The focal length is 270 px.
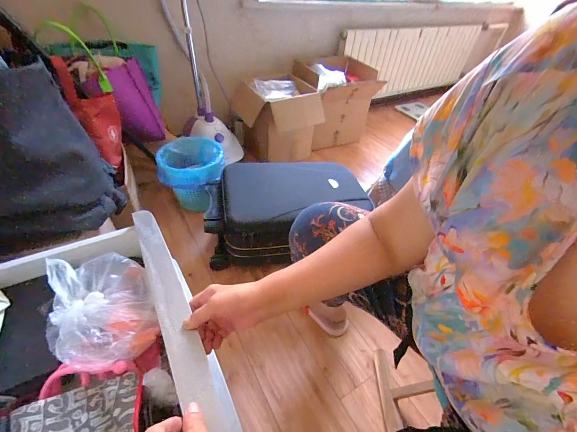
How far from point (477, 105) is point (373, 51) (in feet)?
5.789

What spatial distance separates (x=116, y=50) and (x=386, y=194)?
120.4 cm

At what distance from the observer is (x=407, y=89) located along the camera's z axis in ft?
7.156

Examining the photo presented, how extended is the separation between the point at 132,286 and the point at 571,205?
539mm

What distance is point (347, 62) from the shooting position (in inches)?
62.46

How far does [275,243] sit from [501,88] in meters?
0.725

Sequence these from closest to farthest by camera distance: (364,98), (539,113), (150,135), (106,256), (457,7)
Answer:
1. (539,113)
2. (106,256)
3. (150,135)
4. (364,98)
5. (457,7)

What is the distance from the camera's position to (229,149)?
1.381 metres

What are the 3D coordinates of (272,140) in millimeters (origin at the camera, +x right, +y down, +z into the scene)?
(-89, -404, 1446)

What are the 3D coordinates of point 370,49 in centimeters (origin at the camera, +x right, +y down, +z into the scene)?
(49.9, -102.2, 165.5)

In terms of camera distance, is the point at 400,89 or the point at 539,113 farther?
the point at 400,89

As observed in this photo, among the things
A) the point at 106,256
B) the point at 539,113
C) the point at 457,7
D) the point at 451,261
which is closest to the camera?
the point at 539,113

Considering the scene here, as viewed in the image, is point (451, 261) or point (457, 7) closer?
point (451, 261)

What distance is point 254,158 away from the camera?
1.506m

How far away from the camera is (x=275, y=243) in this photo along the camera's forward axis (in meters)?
0.874

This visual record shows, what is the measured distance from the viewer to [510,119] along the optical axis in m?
0.201

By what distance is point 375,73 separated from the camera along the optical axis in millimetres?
1542

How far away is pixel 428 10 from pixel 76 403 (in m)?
2.417

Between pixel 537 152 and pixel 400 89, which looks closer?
pixel 537 152

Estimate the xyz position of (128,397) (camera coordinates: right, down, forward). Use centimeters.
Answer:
(-20.9, 23.6, 35.0)

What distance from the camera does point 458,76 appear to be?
2.254 m

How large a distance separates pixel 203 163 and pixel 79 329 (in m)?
0.878

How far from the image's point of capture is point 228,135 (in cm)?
133.7
